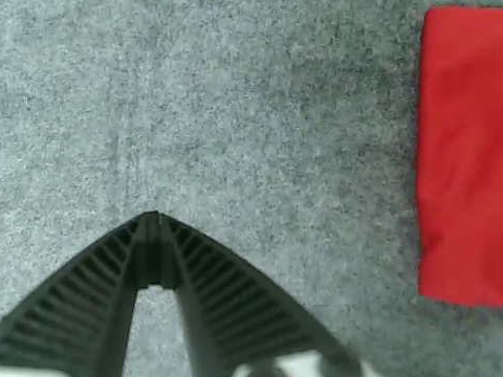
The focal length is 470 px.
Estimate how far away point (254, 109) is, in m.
0.257
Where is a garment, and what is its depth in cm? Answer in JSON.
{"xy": [473, 54], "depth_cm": 24.2}
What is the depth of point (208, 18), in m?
0.257
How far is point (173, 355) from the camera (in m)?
0.261
